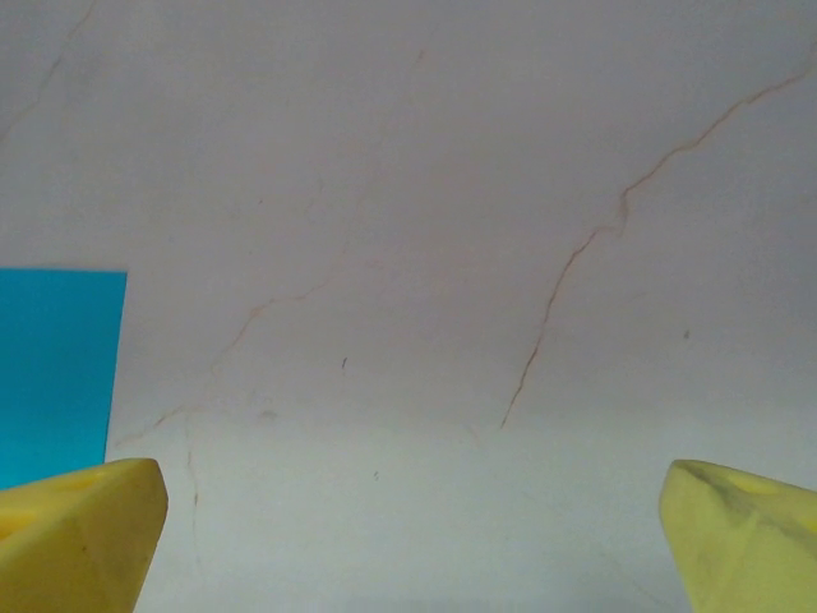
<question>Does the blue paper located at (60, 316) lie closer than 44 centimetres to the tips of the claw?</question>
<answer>Yes</answer>
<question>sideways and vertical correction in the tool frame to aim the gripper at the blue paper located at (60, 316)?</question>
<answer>15.6 centimetres to the left, 3.1 centimetres down</answer>
